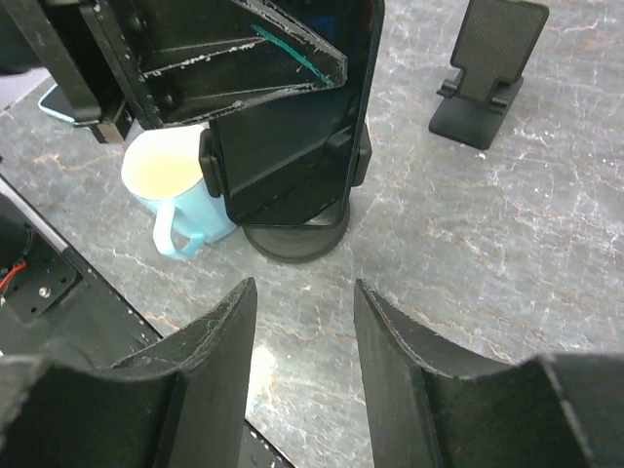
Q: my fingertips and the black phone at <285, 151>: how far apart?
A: 82 mm
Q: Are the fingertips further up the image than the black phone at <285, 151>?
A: no
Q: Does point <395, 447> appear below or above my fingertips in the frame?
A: below
